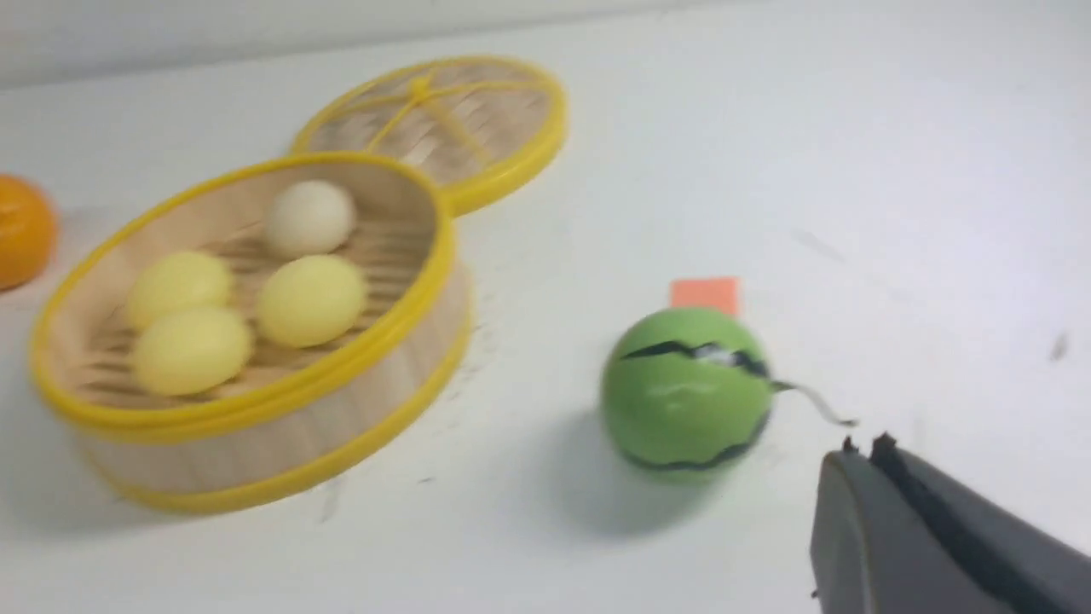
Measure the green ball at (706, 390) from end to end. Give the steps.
Physical size ~ 6.9 cm
Edges: (602, 386), (772, 393)
Size in pixels = sqrt((772 - 602)**2 + (393 - 386)**2) = 170 px
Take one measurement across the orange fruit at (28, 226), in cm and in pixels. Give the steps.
Physical size ~ 6.8 cm
Edges: (28, 182), (28, 280)
Size in pixels = 280 - 182 = 98 px
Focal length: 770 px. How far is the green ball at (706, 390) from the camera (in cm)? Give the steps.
Depth = focal length * physical size / size in pixels = 770 * 6.9 / 170 = 31.3 cm
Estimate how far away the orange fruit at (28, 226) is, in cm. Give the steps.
Depth = focal length * physical size / size in pixels = 770 * 6.8 / 98 = 53.4 cm
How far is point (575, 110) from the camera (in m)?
0.628
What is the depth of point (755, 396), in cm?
30.8
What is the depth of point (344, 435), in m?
0.370
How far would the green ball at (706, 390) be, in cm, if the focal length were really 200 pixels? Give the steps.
Depth = focal length * physical size / size in pixels = 200 * 6.9 / 170 = 8.1 cm
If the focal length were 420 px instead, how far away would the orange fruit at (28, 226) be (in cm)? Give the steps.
Depth = focal length * physical size / size in pixels = 420 * 6.8 / 98 = 29.1 cm
